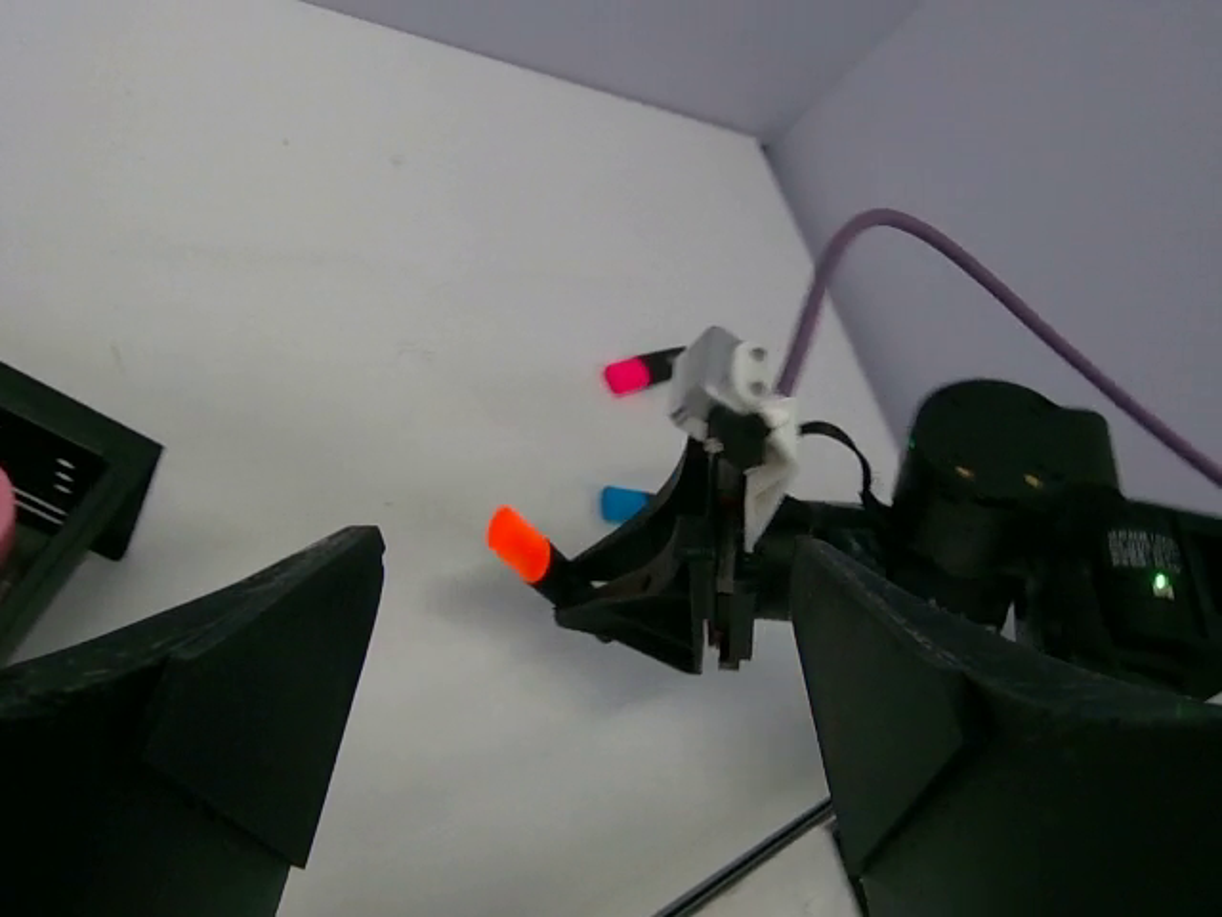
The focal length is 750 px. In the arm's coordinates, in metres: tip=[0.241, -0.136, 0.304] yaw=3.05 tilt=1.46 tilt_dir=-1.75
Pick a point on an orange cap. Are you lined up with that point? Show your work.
Orange cap: at (520, 545)
Spot straight below the gripper: (232, 756)
Offset right in the picture ~ 0.080 m
Offset up in the picture ~ 0.088 m
Picture right, in the arm's axes = (cos(yaw), sin(yaw)) = (cos(3.05), sin(3.05)) = (-0.996, 0.091)
Picture up, in the arm's axes = (-sin(yaw), cos(yaw)) = (-0.091, -0.996)
Move = offset right * picture right + offset up * picture up = 0.080 * (-0.996, 0.091) + 0.088 * (-0.091, -0.996) = (-0.088, -0.080) m
New position = tip + move = (0.241, -0.136) + (-0.088, -0.080) = (0.153, -0.216) m
Length of the move = sqrt((-0.088)**2 + (-0.080)**2) = 0.119 m
Lined up (within 0.02 m)? 0.119 >= 0.02, so no
